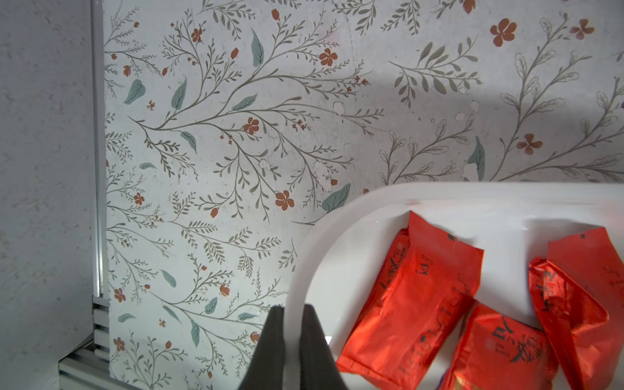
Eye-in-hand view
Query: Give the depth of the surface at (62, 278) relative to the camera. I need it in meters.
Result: about 0.302 meters
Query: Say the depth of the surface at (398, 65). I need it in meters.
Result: about 0.181 meters
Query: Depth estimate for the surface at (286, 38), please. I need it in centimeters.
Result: about 20.4 centimeters
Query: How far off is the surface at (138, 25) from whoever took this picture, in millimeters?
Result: about 247 millimeters
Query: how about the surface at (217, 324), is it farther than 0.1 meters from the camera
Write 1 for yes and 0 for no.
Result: 1
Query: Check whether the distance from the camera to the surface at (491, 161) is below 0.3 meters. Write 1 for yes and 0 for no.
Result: 1
